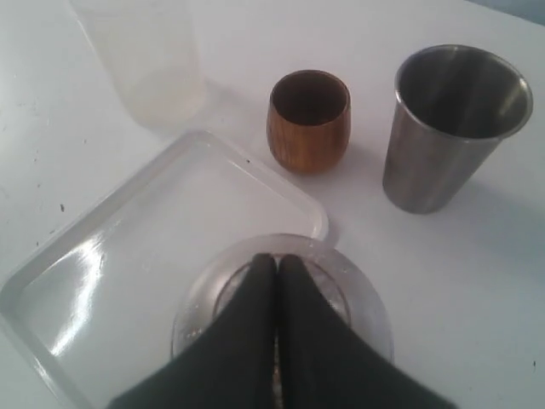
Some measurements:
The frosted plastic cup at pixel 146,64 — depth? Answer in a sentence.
Relative to the camera, the frosted plastic cup at pixel 146,64 sits at a depth of 39 cm.
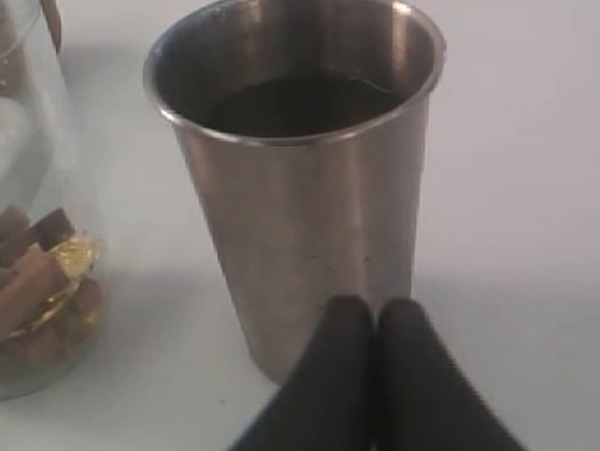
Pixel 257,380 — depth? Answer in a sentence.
Relative to the camera, pixel 257,380 sits at a depth of 31 cm.
